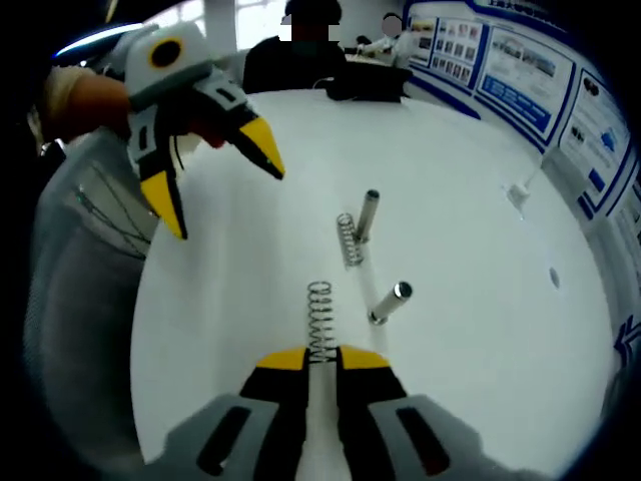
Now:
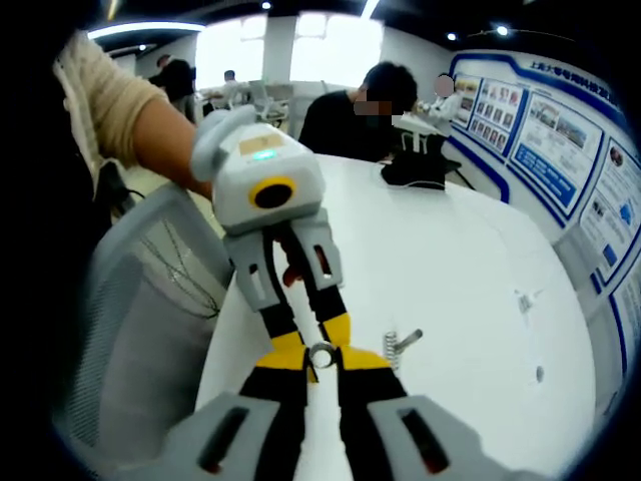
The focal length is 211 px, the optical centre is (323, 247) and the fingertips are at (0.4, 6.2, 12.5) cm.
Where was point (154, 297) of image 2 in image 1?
[86, 238]
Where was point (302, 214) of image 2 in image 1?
[200, 76]
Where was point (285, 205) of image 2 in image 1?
[179, 63]
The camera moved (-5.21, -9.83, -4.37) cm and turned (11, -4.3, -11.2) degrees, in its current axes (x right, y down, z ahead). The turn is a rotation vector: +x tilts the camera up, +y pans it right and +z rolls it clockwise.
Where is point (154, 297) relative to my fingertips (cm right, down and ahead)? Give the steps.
Same point in image 1: (86, 238)
Lens distortion: too large to triangulate
Depth ≈ 20.1 cm
Right of the camera ≈ -21.7 cm
Down from the camera ≈ 6.3 cm
Offset = (right, down, depth) − fingertips = (-21.7, 6.3, 20.1) − (0.4, 6.2, 12.5) = (-22.1, 0.1, 7.6) cm
If I closed now, would that point be between the fingertips? no
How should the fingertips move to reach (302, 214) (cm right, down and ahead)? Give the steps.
Same point in image 1: (200, 76)
Lens distortion: too large to triangulate
Depth ≈ 15.9 cm
Right of the camera = (x − centre x) × depth / focal length = (302 − 323) × 15.9 / 211 = -1.6 cm
Down from the camera = (y − centre y) × depth / focal length = (214 − 247) × 15.9 / 211 = -2.5 cm
Offset = (right, down, depth) − fingertips = (-1.6, -2.5, 15.9) − (0.4, 6.2, 12.5) = (-2.0, -8.7, 3.4) cm
If I closed now, would that point be between the fingertips? no
